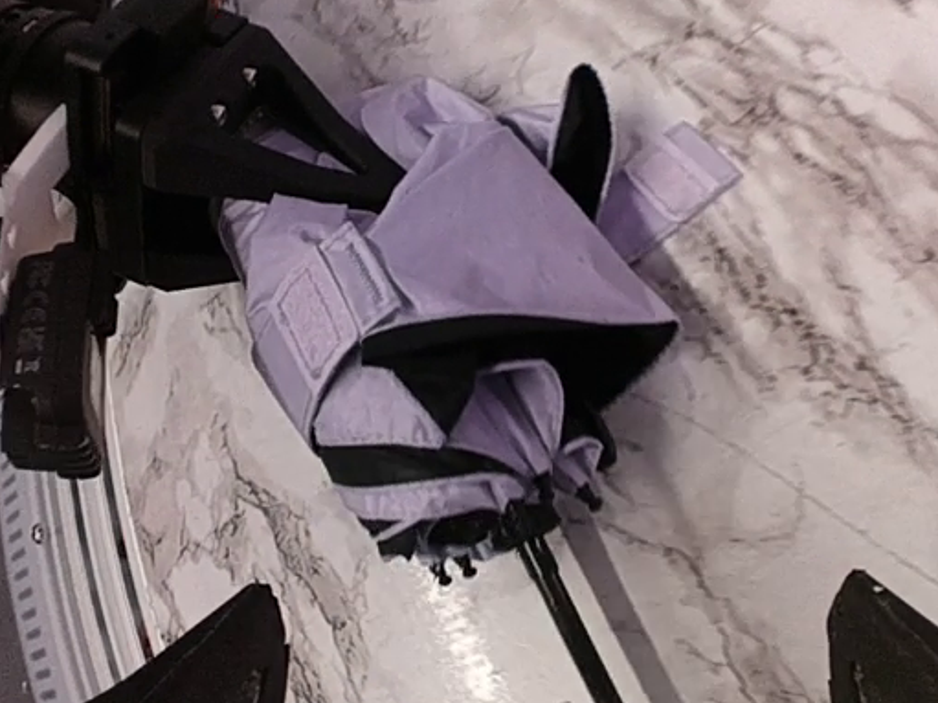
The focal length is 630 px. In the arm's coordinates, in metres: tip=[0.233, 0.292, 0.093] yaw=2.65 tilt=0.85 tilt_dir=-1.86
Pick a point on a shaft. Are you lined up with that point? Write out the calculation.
Shaft: at (577, 643)
Going straight down, the gripper lands at: (622, 590)
Gap right in the image ≈ -0.012 m
Gap up in the image ≈ -0.014 m
Image right, in the arm's axes = (cos(yaw), sin(yaw)) = (cos(2.65), sin(2.65)) = (-0.882, 0.472)
Image up, in the arm's axes = (-sin(yaw), cos(yaw)) = (-0.472, -0.882)
Move = gap right · image right + gap up · image up = -0.012 · (-0.882, 0.472) + (-0.014) · (-0.472, -0.882) = (0.017, 0.007) m
Target = tip + move = (0.233, 0.292) + (0.017, 0.007) = (0.250, 0.299) m
Distance to move = √(0.017² + 0.007²) = 0.018 m
Lined up (within 0.02 m)? 0.018 < 0.02, so yes
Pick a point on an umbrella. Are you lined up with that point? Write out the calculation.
Umbrella: at (448, 267)
Going straight down, the gripper lands at: (622, 590)
Gap right in the image ≈ -0.029 m
Gap up in the image ≈ 0.076 m
Image right, in the arm's axes = (cos(yaw), sin(yaw)) = (cos(2.65), sin(2.65)) = (-0.882, 0.472)
Image up, in the arm's axes = (-sin(yaw), cos(yaw)) = (-0.472, -0.882)
Move = gap right · image right + gap up · image up = -0.029 · (-0.882, 0.472) + 0.076 · (-0.472, -0.882) = (-0.010, -0.081) m
Target = tip + move = (0.233, 0.292) + (-0.010, -0.081) = (0.223, 0.211) m
Distance to move = √((-0.010)² + (-0.081)²) = 0.082 m
Lined up (within 0.02 m)? 0.082 ≥ 0.02, so no
